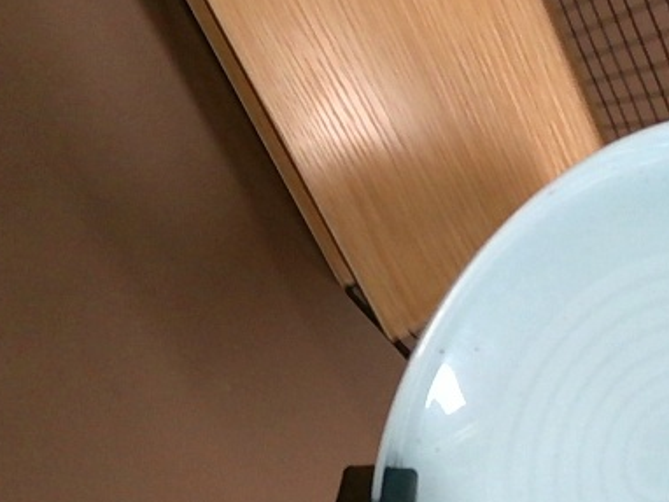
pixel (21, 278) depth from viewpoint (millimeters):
465
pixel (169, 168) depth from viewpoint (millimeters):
469
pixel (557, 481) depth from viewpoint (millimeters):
174
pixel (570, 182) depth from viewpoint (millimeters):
147
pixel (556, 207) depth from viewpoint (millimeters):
149
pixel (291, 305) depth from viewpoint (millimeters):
493
